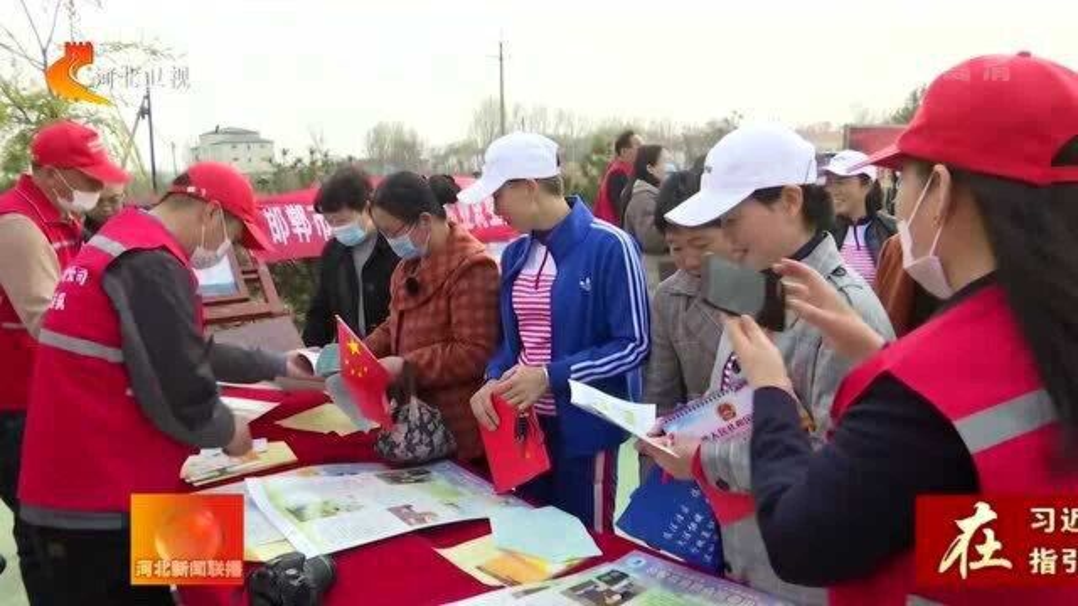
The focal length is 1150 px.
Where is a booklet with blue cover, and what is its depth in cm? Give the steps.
Location: (674, 520)
Edges: (635, 490), (721, 558)
Size in pixels = √((721 − 635)² + (558 − 490)²) = 110 px
True size ≈ 17.9 cm
Depth = focal length × true size ÷ size in pixels = 1150 × 17.9 ÷ 110 = 187.1 cm
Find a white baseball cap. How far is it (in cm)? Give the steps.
Location: (747, 170)
Edges: (666, 216), (802, 138)
Size in pixels = √((802 − 666)² + (216 − 138)²) = 157 px
True size ≈ 24.7 cm
Depth = focal length × true size ÷ size in pixels = 1150 × 24.7 ÷ 157 = 180.9 cm
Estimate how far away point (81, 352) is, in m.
1.958
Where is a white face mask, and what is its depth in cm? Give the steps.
Location: (928, 261)
Edges: (928, 177), (935, 297)
Size in pixels = √((935 − 928)² + (297 − 177)²) = 120 px
True size ≈ 14.0 cm
Depth = focal length × true size ÷ size in pixels = 1150 × 14.0 ÷ 120 = 134.2 cm
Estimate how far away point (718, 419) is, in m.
1.649
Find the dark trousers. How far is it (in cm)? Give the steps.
Location: (576, 482)
Edges: (539, 418), (612, 531)
Size in pixels = √((612 − 539)² + (531 − 418)²) = 135 px
True size ≈ 28.6 cm
Depth = focal length × true size ÷ size in pixels = 1150 × 28.6 ÷ 135 = 243.6 cm
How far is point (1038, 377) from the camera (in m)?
1.189
